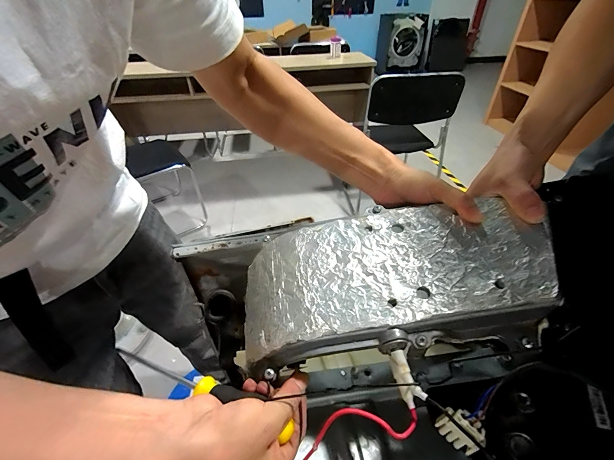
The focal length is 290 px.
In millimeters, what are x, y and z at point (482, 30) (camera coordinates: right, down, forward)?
(1288, -1467, 2163)

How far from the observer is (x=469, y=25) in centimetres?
210.2

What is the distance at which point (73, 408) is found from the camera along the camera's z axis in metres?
0.20

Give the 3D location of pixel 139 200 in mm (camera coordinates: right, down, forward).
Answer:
(-275, -48, 483)

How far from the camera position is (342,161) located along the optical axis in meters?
0.36

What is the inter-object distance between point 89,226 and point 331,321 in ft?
1.16

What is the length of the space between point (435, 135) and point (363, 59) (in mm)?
576

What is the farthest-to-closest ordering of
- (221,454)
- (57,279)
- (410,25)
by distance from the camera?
(410,25)
(57,279)
(221,454)

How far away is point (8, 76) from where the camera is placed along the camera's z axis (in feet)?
0.46

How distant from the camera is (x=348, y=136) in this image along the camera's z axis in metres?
0.36

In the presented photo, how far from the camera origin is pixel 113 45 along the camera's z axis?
0.18 meters

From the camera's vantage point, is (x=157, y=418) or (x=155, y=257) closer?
(x=157, y=418)

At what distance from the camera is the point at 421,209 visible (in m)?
0.31

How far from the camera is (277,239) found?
325 mm

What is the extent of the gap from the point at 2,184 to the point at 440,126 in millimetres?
1475

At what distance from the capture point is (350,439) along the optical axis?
293 millimetres

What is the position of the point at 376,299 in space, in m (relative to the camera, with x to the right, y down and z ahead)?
(0.060, 0.061, 0.257)

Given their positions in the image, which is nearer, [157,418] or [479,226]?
[157,418]

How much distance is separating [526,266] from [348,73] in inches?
65.66

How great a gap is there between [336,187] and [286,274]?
1667 millimetres

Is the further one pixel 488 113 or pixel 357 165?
pixel 488 113

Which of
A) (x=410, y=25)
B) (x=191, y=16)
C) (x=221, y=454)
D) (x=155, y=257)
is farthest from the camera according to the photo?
(x=410, y=25)

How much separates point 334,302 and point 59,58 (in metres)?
0.25
